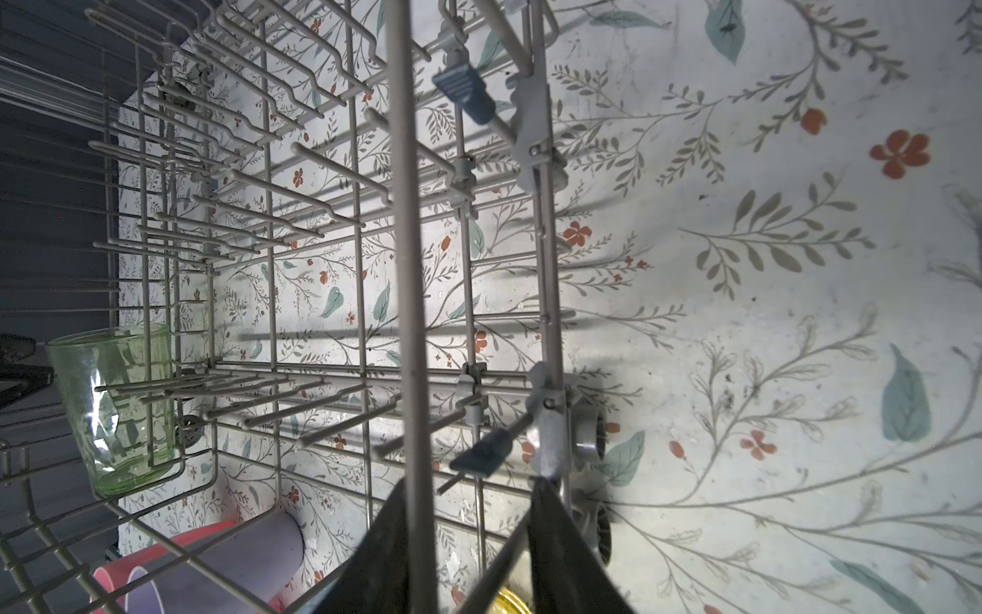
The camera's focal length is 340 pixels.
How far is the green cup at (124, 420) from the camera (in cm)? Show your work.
True size ≈ 14.6 cm
Endpoints: (91, 331), (148, 482)
Size in pixels = sqrt((148 - 91)^2 + (482 - 331)^2) = 161 px
Distance = focal length * true size / size in pixels = 340 * 14.6 / 161 = 30.8 cm
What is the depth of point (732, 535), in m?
0.16
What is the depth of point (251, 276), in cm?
37.0
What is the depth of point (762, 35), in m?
0.16
